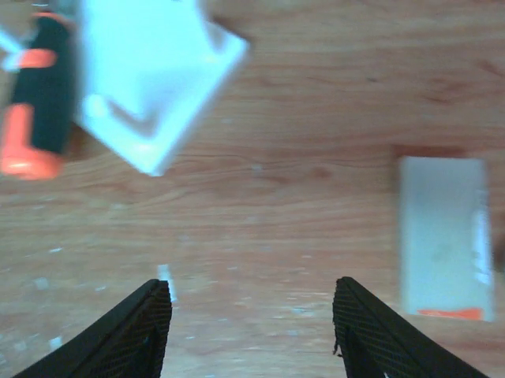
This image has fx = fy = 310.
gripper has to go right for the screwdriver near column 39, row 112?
nope

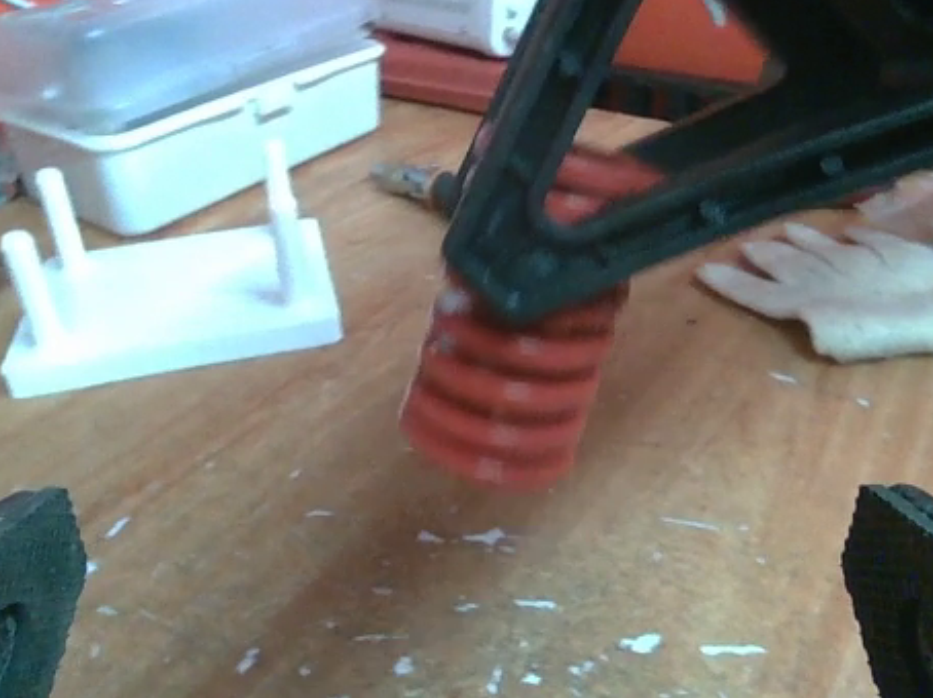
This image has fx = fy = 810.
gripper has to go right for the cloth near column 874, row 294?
yep

